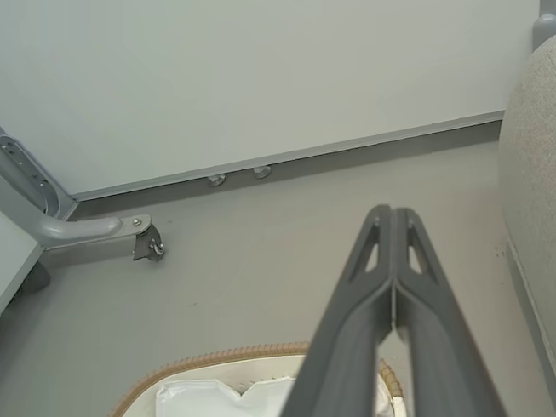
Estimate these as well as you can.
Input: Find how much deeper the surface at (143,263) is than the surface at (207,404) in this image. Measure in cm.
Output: 37.2cm
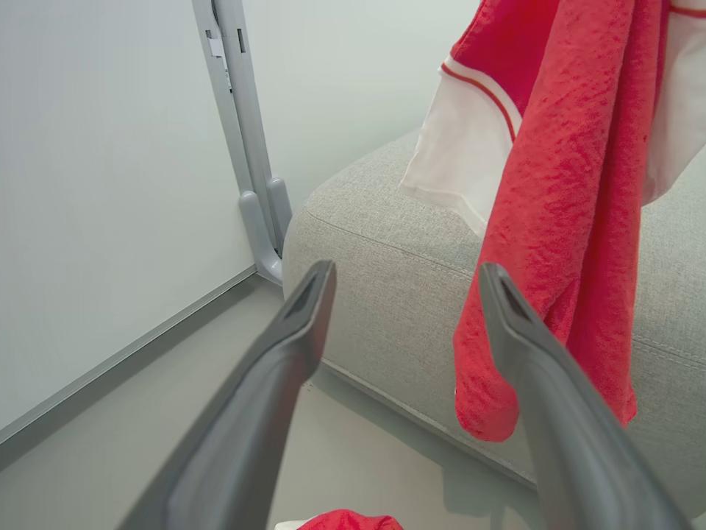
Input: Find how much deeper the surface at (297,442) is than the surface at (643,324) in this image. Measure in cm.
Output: 23.9cm
